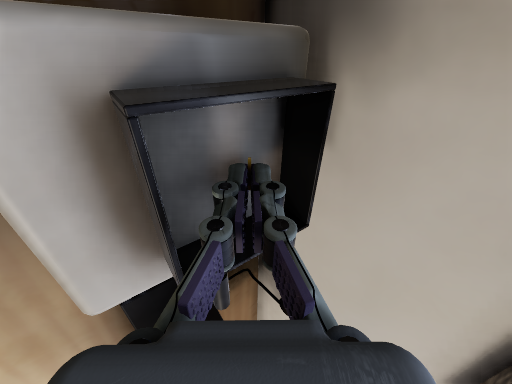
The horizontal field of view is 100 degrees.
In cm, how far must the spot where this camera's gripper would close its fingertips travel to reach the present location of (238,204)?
3.2

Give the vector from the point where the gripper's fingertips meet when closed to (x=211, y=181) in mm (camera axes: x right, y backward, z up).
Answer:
(-29, -19, 7)

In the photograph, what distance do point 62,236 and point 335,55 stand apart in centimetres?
26.8

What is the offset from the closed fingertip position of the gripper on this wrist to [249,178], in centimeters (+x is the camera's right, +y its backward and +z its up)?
(0.0, -0.5, 0.8)

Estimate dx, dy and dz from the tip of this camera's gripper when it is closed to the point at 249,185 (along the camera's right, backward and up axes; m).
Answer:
(0.000, -0.008, 0.003)

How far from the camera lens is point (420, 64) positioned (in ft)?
0.55

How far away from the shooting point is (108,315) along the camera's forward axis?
0.34 metres

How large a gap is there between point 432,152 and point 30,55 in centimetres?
25.3

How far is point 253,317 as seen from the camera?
0.67 metres

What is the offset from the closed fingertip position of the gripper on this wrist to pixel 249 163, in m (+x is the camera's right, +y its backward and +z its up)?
(0.000, -0.006, 0.018)

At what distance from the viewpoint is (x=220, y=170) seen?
15.9 cm

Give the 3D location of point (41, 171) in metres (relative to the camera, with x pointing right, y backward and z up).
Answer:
(-0.099, -0.100, 0.010)

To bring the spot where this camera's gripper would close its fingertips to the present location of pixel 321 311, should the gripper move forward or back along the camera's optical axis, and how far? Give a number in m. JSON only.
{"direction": "back", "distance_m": 0.069}

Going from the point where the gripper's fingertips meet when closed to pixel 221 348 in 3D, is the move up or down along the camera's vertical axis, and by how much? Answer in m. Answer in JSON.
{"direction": "down", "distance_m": 0.034}

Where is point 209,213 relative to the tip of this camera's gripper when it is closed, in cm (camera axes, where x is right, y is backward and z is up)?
(-3.3, -3.2, -1.8)

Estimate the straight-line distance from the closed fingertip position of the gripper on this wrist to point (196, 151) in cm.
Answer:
4.3

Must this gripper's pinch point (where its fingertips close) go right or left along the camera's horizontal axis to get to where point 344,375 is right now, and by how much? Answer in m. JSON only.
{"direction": "right", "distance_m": 0.021}

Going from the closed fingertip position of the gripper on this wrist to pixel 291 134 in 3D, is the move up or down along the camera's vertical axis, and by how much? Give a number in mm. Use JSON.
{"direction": "up", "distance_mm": 45}

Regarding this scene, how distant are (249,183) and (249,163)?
0.044 feet

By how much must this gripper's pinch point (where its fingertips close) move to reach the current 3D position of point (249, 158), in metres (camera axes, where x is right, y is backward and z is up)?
(0.000, -0.009, 0.022)
